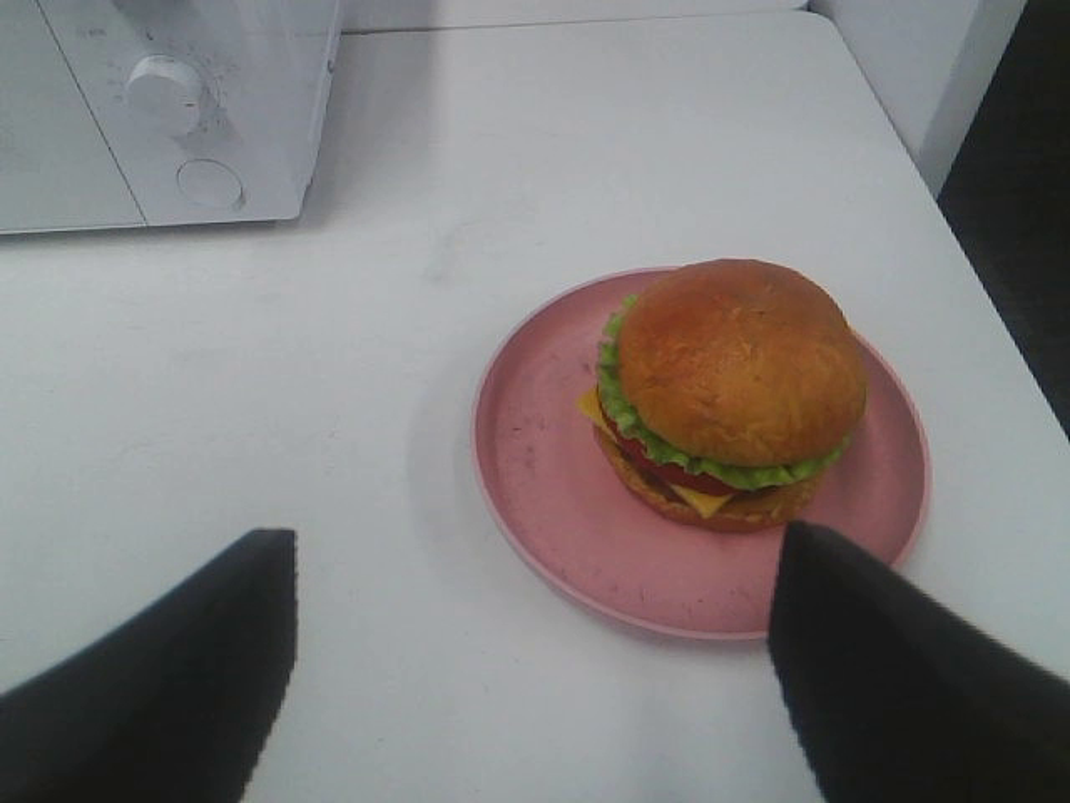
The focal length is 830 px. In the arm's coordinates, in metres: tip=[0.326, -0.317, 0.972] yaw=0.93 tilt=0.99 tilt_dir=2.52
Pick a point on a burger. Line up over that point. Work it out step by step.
Burger: at (734, 390)
Going straight down, the gripper lands: below the picture
Offset right in the picture ≈ 0.079 m
Offset up in the picture ≈ 0.137 m
Picture right, in the arm's axes = (cos(yaw), sin(yaw)) = (cos(0.93), sin(0.93)) = (0.598, 0.802)
Picture up, in the arm's axes = (-sin(yaw), cos(yaw)) = (-0.802, 0.598)
Move = offset right × picture right + offset up × picture up = 0.079 × (0.598, 0.802) + 0.137 × (-0.802, 0.598) = (-0.063, 0.145) m
Target = tip + move = (0.326, -0.317) + (-0.063, 0.145) = (0.263, -0.172) m
Length of the move = √((-0.063)² + 0.145²) = 0.158 m
Lined up before the move (within 0.02 m)? 0.158 ≥ 0.02, so no
